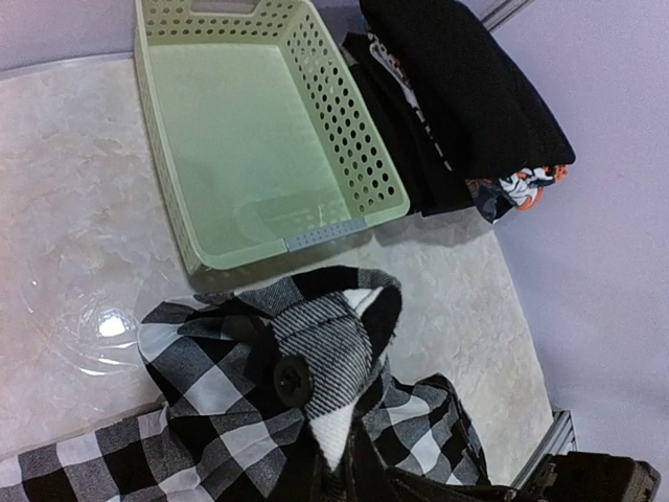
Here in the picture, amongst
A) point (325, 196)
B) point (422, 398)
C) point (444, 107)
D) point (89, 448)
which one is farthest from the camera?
point (325, 196)

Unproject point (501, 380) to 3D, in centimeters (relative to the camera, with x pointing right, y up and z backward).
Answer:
(25.1, -19.9, -46.1)

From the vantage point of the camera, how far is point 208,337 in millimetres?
261

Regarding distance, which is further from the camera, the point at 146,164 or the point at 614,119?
the point at 614,119

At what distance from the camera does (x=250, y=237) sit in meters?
0.329

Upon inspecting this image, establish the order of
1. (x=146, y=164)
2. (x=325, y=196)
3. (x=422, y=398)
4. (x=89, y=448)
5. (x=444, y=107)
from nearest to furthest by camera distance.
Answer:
(x=89, y=448)
(x=444, y=107)
(x=146, y=164)
(x=422, y=398)
(x=325, y=196)

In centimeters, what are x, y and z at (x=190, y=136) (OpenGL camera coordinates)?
(-14.0, 10.8, -32.4)

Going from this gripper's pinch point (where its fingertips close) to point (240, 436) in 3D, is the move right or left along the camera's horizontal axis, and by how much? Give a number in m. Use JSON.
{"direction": "left", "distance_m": 0.072}

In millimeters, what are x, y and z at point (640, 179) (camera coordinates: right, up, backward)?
(462, 99, -388)

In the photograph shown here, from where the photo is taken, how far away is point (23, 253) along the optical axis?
0.215 meters

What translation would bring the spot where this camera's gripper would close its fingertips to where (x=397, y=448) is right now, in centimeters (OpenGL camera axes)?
(6.5, -14.9, -21.9)

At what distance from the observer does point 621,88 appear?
1.228 feet

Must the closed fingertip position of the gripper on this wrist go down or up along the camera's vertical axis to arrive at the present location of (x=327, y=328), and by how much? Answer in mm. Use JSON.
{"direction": "up", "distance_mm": 31}

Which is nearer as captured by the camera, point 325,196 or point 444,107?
point 444,107

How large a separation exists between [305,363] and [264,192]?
0.933 ft

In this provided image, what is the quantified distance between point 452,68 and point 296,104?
0.196 meters

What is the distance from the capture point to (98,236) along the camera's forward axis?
25.5 centimetres

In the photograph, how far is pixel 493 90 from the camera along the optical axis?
309mm

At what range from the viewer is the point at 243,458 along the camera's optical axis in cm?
24.4

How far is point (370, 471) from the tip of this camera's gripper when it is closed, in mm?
31

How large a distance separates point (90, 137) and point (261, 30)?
9.62 inches

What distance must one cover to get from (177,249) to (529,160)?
34.5 cm

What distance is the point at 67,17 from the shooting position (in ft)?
0.768

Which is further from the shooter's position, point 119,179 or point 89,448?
point 119,179

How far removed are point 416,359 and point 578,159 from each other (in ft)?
1.339

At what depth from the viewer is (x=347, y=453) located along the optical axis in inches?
2.81

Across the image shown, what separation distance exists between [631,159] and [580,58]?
177 mm
